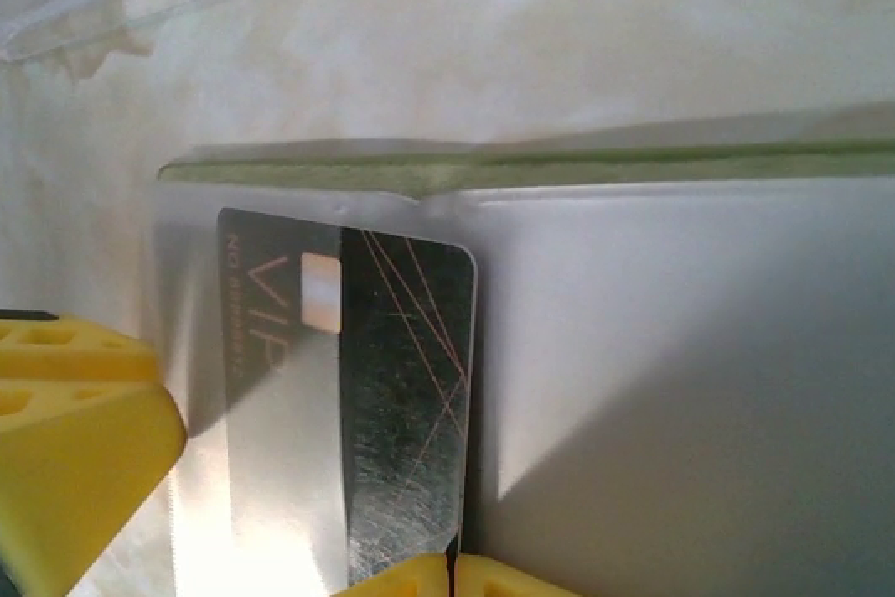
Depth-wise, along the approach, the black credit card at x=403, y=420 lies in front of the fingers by 1.3 cm.
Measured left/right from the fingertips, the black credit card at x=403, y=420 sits 0.7 cm left.
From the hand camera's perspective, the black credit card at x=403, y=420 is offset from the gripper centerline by 2.1 cm up.
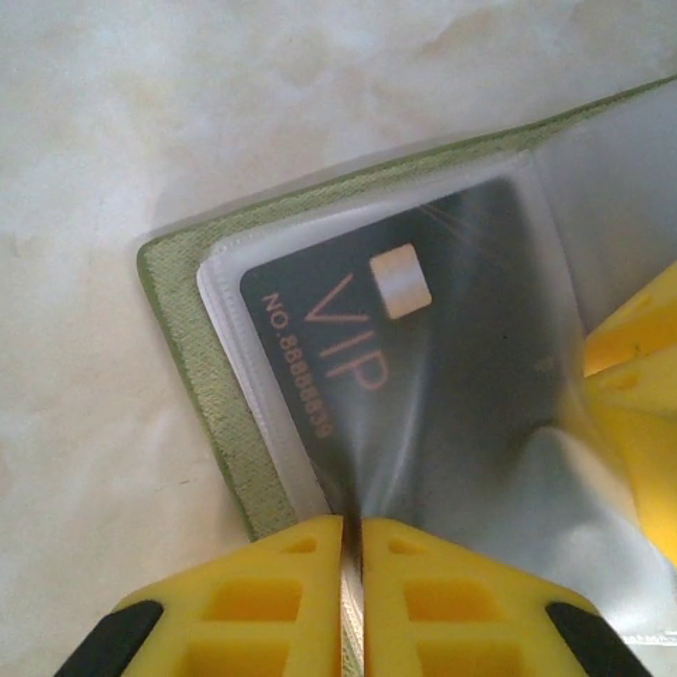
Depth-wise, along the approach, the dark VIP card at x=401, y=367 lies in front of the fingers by 1.4 cm.
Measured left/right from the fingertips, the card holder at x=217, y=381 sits 2.3 cm left.
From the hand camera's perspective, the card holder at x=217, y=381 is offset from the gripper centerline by 2.6 cm up.
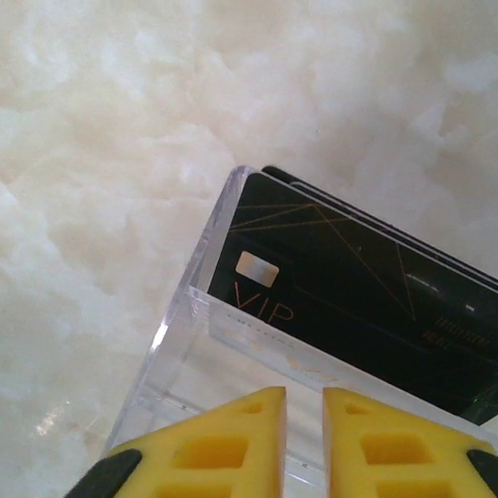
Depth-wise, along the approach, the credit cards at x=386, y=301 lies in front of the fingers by 2.0 cm.
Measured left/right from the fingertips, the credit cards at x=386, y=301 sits 2.1 cm right.
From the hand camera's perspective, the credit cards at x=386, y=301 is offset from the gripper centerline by 1.6 cm up.
